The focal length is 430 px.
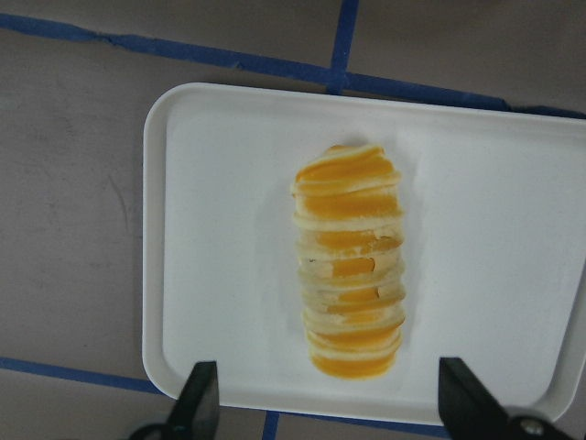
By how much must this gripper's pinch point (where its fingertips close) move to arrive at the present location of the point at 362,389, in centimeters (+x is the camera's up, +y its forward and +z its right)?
(-6.6, 15.1, 3.7)

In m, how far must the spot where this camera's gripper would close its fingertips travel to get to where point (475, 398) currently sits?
0.057

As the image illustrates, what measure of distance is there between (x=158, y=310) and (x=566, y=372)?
0.293 metres

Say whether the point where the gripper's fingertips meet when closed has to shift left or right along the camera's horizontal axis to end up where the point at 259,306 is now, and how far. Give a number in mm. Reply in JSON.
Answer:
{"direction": "left", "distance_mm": 36}

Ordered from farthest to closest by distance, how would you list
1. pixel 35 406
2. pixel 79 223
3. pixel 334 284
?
pixel 35 406 → pixel 79 223 → pixel 334 284

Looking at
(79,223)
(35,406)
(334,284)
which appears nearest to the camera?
(334,284)

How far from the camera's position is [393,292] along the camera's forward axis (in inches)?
10.13

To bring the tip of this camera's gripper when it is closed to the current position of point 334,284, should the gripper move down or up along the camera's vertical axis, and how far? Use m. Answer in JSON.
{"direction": "up", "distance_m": 0.020}

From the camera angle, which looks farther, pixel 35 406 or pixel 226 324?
pixel 35 406

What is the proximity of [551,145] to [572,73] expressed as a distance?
0.044m

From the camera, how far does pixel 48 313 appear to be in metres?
0.304

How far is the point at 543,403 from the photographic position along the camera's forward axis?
1.020 feet

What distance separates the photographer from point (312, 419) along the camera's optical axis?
1.057ft

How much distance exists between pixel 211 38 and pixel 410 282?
202 mm

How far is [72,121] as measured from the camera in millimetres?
270

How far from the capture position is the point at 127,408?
322mm

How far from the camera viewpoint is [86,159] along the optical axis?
276 millimetres

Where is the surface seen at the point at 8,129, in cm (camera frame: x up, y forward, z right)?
(5.8, 27.2, -18.4)

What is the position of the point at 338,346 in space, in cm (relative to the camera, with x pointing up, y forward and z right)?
(-7.7, 26.0, 2.6)

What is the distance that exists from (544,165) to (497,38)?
0.084 metres

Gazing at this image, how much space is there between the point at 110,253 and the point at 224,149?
4.26 inches

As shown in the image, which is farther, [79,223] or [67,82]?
[79,223]

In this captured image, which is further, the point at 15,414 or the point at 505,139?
the point at 15,414

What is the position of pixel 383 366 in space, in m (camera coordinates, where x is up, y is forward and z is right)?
(-0.092, 0.267, 0.055)

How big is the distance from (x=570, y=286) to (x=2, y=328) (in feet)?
1.321

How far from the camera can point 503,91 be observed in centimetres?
26.0

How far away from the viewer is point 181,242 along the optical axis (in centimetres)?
28.7
